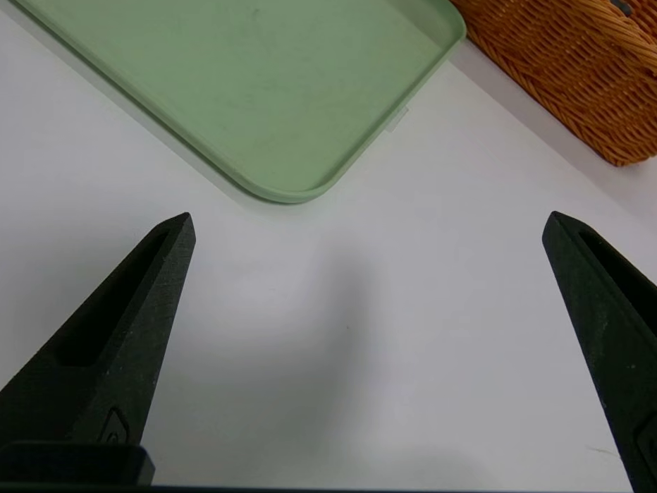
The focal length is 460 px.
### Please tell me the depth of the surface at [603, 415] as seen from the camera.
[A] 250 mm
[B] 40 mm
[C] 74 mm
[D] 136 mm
[A] 250 mm

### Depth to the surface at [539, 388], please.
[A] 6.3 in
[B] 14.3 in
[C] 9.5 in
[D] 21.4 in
[C] 9.5 in

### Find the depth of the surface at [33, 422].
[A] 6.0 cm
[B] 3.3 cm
[A] 6.0 cm

